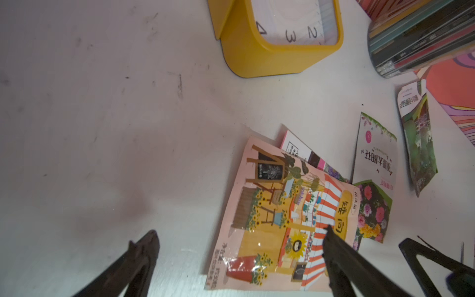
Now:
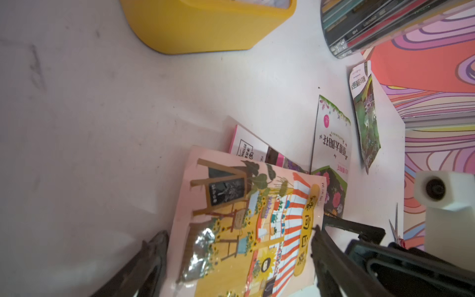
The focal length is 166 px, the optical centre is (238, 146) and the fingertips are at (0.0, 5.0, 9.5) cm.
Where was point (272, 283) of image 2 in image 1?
[302, 268]
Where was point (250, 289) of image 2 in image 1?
[282, 261]
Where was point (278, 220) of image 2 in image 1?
[310, 212]
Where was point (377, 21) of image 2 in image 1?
[428, 44]
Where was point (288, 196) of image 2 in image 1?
[319, 193]
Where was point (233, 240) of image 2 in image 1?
[271, 211]
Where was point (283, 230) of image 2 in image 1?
[314, 222]
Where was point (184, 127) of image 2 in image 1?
[250, 127]
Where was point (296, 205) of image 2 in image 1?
[327, 204]
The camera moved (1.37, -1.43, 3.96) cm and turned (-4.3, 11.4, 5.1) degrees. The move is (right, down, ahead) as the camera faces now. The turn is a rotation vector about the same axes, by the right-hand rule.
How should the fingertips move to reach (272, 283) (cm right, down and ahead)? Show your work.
Same point in image 1: (302, 268)
Lens distortion: small
Without the rotation = (302, 268) rotated by (4.3, -11.4, -5.1) degrees = (273, 240)
Shift in y = 240 − 283 = -43 px
Pixels from centre = 240 − 146 = 94 px
Depth = (focal length × move down − pixels from centre × move ahead) ÷ shift = (166 × (-1.43) − 94 × 3.96) ÷ (-43) = (-237.38 − 372.24) ÷ (-43) = -609.62 ÷ (-43) = 14.2 cm
Right of the camera ≈ 2.9 cm
Down from the camera ≈ 11.0 cm
Offset = (right, down, depth) − fingertips = (2.9, 11.0, 14.2) − (0.0, 5.0, 9.5) = (2.9, 6.0, 4.7) cm
If I closed now, would that point be between the fingertips? no
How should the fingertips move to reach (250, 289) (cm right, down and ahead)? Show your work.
Same point in image 1: (282, 261)
Lens distortion: small
Without the rotation = (282, 261) rotated by (4.3, -11.4, -5.1) degrees = (255, 237)
Shift in y = 237 − 289 = -52 px
Pixels from centre = 237 − 146 = 91 px
Depth = (focal length × move down − pixels from centre × move ahead) ÷ shift = (166 × (-1.43) − 91 × 3.96) ÷ (-52) = (-237.38 − 360.36) ÷ (-52) = -597.74 ÷ (-52) = 11.5 cm
Right of the camera ≈ 0.9 cm
Down from the camera ≈ 9.3 cm
Offset = (right, down, depth) − fingertips = (0.9, 9.3, 11.5) − (0.0, 5.0, 9.5) = (0.9, 4.3, 2.0) cm
If I closed now, would that point be between the fingertips? no
